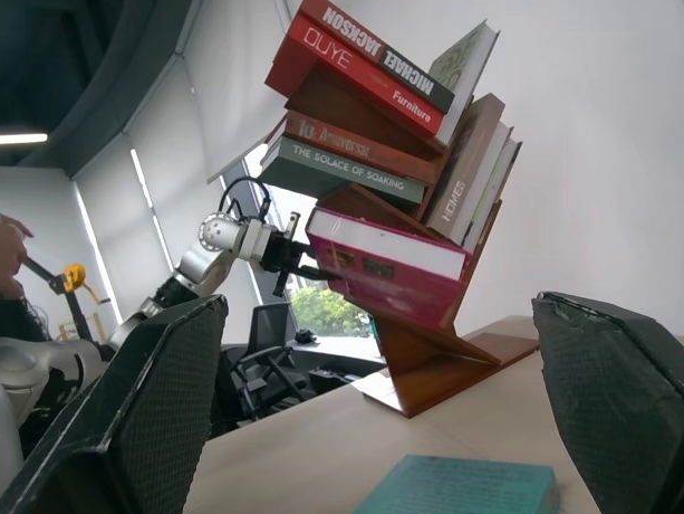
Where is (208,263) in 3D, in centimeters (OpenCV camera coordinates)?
(-18.0, 0.8, 59.0)

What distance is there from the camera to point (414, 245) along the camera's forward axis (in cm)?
48.8

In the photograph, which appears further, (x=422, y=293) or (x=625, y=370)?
(x=422, y=293)

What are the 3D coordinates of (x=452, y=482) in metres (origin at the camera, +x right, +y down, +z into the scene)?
(0.098, 0.199, 0.386)

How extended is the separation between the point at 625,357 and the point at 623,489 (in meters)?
0.02

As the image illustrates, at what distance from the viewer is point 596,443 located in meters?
0.07

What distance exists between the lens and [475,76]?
0.58 meters

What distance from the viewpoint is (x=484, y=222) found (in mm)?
629

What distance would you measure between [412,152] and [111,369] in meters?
0.57

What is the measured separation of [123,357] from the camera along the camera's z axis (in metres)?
0.07

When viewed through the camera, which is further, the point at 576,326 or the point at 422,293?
the point at 422,293

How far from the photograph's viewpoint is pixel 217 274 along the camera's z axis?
60.3 cm

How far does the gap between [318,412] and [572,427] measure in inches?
28.63

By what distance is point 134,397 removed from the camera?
0.200 feet

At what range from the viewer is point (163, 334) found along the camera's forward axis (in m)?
0.07

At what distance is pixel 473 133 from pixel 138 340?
587 millimetres

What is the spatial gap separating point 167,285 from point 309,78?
0.33 metres

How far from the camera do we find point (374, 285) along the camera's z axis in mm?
569

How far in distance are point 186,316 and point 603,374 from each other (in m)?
0.07

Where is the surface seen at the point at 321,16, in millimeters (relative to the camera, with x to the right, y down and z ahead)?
(-23, -270, 493)

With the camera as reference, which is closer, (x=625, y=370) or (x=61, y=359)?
(x=625, y=370)
